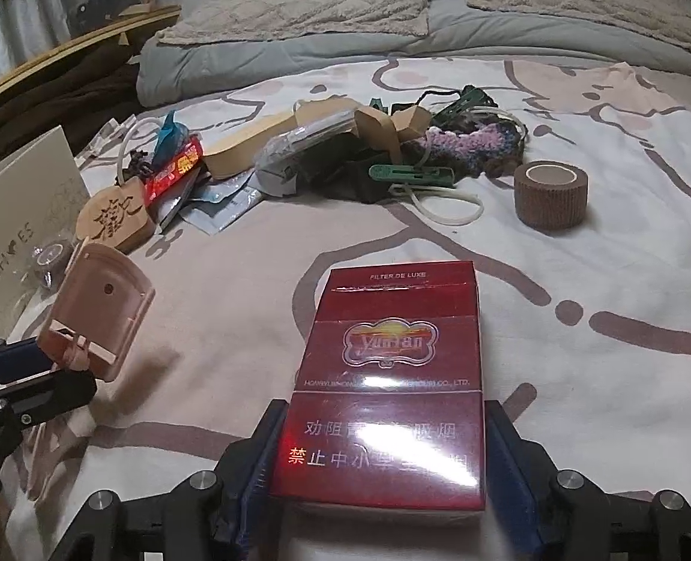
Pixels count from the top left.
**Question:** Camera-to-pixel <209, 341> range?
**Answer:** 0.165 m

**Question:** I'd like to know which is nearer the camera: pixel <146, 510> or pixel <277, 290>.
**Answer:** pixel <146, 510>

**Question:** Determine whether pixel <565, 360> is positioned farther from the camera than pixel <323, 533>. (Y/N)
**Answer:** Y

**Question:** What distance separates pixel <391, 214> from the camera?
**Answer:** 0.210 m

